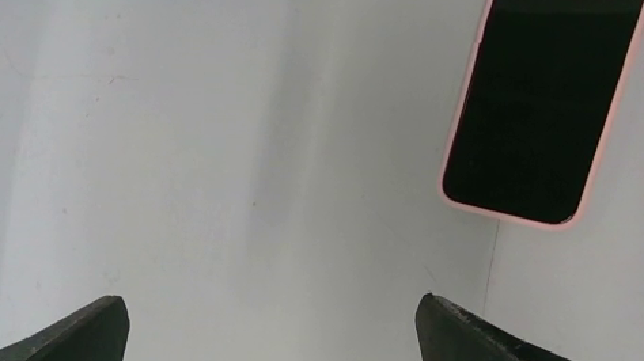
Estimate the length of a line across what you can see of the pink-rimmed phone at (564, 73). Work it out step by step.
True span ~ 7.8 cm
Endpoints: (474, 46), (621, 91)
Apparent span = sqrt((621 - 474)**2 + (91 - 46)**2) = 154 px
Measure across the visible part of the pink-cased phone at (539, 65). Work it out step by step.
True span ~ 7.9 cm
Endpoints: (473, 44), (621, 91)
Apparent span = sqrt((621 - 473)**2 + (91 - 44)**2) = 155 px
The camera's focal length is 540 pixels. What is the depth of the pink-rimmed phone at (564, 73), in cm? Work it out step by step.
Depth = focal length * true span / apparent span = 540 * 7.8 / 154 = 27.4 cm
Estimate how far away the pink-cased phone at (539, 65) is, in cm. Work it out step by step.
Depth = focal length * true span / apparent span = 540 * 7.9 / 155 = 27.5 cm
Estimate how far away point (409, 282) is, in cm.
32.3
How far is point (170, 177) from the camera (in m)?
0.41
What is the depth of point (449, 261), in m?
0.31
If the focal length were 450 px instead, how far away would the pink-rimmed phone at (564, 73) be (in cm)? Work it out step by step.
Depth = focal length * true span / apparent span = 450 * 7.8 / 154 = 22.8 cm
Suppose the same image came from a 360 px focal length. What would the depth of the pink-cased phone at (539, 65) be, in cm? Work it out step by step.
Depth = focal length * true span / apparent span = 360 * 7.9 / 155 = 18.3 cm
